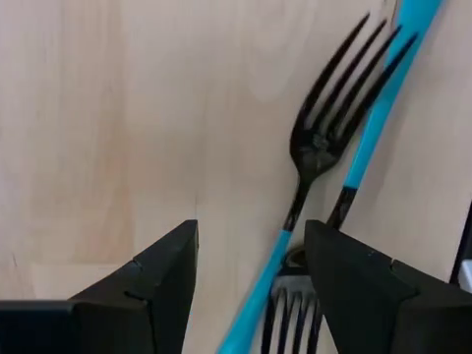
**Suppose the teal-handled fork located at (324, 131) is rotated so it points at the teal-blue handle located at (240, 339). Does it then point right or left in the camera's view?**
left

**Which direction, left or right, would the teal-blue handle located at (240, 339) need to go to end up on the other side of the teal-handled fork located at (324, 131) as seen by the camera?**
right

